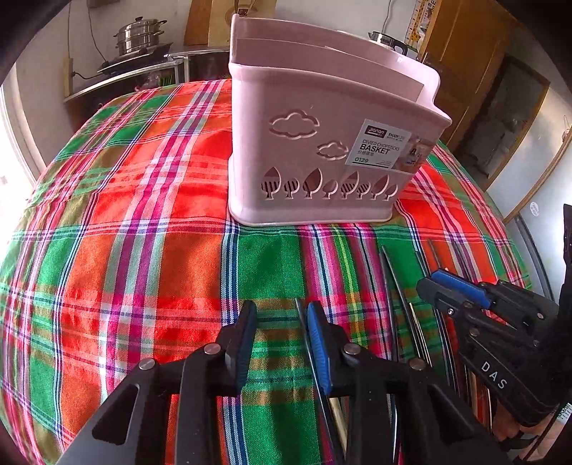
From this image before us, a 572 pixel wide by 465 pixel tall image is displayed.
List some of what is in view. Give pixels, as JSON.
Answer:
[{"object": "thin dark chopstick", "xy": [304, 328]}, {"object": "steel pot", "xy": [141, 36]}]

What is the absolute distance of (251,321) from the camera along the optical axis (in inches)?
4.00

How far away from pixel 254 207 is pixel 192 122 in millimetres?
179

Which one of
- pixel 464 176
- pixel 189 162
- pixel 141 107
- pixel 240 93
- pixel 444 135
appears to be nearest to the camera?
pixel 240 93

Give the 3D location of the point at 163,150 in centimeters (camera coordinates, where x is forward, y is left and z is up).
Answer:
(18.9, 12.6, 10.4)

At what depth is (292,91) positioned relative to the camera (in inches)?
3.21

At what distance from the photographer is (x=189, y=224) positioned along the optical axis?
146 mm

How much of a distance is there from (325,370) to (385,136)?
0.417 ft

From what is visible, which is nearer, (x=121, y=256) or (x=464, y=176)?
(x=121, y=256)

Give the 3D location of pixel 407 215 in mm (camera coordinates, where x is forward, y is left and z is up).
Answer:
(189, -121, 34)

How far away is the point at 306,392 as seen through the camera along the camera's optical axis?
0.344 ft

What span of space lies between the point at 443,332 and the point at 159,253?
8.68 inches

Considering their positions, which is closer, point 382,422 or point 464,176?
point 382,422

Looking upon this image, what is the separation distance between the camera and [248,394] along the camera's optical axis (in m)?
0.10

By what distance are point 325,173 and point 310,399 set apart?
0.451 ft

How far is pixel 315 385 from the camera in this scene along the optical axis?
0.11 meters

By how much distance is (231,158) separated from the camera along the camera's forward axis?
191mm

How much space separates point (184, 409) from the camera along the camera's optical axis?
1.82 inches
